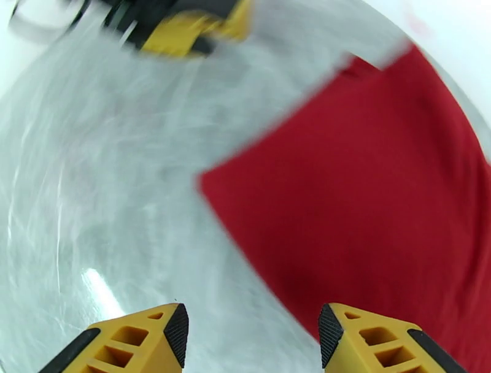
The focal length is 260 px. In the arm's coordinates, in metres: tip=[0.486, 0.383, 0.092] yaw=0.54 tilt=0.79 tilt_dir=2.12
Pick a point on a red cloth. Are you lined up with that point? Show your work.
Red cloth: pixel (358, 206)
Going straight down, the gripper lands at: (258, 296)
Offset right in the picture ≈ 0.071 m
Offset up in the picture ≈ 0.058 m
Picture right, in the arm's axes = (cos(yaw), sin(yaw)) = (cos(0.54), sin(0.54)) = (0.858, 0.514)
Picture up, in the arm's axes = (-sin(yaw), cos(yaw)) = (-0.514, 0.858)
Move = offset right * picture right + offset up * picture up = 0.071 * (0.858, 0.514) + 0.058 * (-0.514, 0.858) = (0.031, 0.086) m
Target = tip + move = (0.486, 0.383) + (0.031, 0.086) = (0.517, 0.469) m
Distance to move = sqrt(0.031^2 + 0.086^2) = 0.091 m
Lined up (within 0.02 m)? 0.091 >= 0.02, so no
